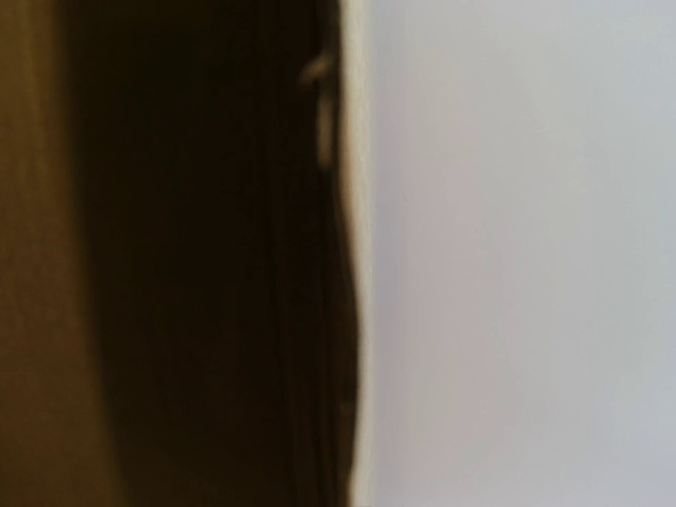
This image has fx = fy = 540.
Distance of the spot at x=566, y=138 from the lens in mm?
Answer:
~548 millimetres
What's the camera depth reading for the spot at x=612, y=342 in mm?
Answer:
~584 millimetres
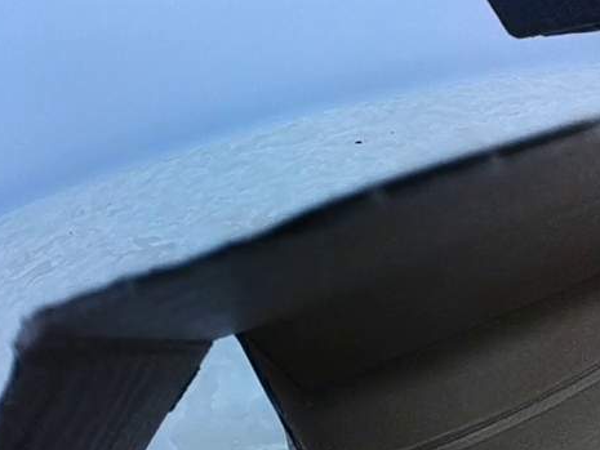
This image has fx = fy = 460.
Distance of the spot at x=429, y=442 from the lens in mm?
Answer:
~153 millimetres
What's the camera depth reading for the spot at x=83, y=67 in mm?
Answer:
~496 millimetres
